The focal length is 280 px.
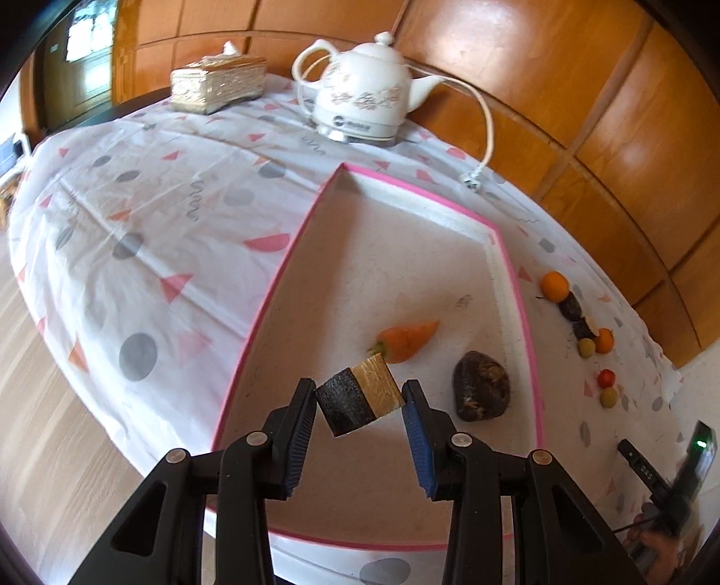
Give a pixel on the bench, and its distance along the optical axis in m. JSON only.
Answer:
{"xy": [135, 216], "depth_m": 0.181}

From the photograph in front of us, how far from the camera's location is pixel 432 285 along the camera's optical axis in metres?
0.23

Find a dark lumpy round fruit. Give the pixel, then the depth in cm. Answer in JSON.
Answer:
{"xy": [480, 393], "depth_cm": 15.1}

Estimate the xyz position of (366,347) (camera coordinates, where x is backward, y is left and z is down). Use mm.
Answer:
(-176, -6, 22)

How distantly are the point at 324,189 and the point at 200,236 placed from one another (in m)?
0.11

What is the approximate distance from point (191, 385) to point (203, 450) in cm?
3.7

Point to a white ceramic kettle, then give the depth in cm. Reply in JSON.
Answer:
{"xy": [367, 108], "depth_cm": 31.7}

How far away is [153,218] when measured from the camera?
0.19 m

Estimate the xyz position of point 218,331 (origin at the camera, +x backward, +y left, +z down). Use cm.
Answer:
(-15.3, 8.4, 1.1)

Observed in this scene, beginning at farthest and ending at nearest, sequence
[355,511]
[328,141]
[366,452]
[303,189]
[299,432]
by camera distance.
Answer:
[328,141] → [303,189] → [366,452] → [355,511] → [299,432]

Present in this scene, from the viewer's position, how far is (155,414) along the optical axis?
11.7 centimetres

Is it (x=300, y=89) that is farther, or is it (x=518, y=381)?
(x=300, y=89)

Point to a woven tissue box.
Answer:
(216, 83)

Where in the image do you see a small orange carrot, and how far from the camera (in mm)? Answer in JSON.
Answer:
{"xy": [407, 341], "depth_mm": 165}

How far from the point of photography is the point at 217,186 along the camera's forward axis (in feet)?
0.76

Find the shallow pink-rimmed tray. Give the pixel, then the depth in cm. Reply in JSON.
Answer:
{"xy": [275, 288], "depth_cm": 15.2}

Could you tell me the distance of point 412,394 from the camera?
9.9 centimetres

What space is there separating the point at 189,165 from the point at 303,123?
21.3 cm

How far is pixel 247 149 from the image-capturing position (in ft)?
0.93

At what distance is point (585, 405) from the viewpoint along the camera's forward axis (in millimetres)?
222

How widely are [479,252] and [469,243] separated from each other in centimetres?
1.5

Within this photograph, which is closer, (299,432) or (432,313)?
(299,432)

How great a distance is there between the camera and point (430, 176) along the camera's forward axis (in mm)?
327
